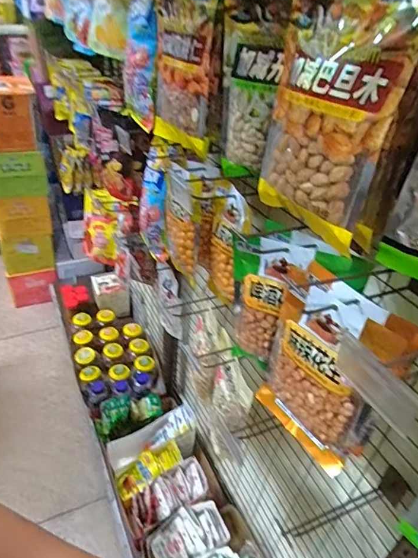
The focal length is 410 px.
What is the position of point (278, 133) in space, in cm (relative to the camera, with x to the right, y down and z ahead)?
(8.0, -16.7, 47.5)

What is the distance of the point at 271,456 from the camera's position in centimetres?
93.3

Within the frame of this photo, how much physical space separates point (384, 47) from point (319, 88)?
66 mm

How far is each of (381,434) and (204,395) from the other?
0.427 meters

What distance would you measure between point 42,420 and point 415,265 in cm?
154.1

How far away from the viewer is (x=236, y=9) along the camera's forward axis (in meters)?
0.562

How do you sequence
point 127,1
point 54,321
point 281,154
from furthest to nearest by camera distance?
point 54,321 > point 127,1 > point 281,154

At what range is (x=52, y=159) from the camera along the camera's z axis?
1965mm

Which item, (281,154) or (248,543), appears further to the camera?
(248,543)

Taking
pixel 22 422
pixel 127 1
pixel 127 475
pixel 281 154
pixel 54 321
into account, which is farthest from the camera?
pixel 54 321

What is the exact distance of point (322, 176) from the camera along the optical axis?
0.416 metres

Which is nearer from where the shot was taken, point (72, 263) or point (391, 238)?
point (391, 238)

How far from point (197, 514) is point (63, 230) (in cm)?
147.3

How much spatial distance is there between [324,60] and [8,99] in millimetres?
1505

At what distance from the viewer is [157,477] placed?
1129 millimetres

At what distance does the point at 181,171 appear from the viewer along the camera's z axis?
2.468 feet

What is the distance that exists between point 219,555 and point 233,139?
37.64 inches

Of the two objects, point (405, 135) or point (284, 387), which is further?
point (284, 387)

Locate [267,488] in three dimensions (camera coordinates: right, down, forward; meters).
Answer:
(0.145, 0.525, 1.010)

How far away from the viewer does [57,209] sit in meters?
2.020

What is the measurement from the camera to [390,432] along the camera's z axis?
59.5cm

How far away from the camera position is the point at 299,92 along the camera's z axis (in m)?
0.428

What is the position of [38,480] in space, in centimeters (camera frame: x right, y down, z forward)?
(-59.8, 70.6, 138.5)
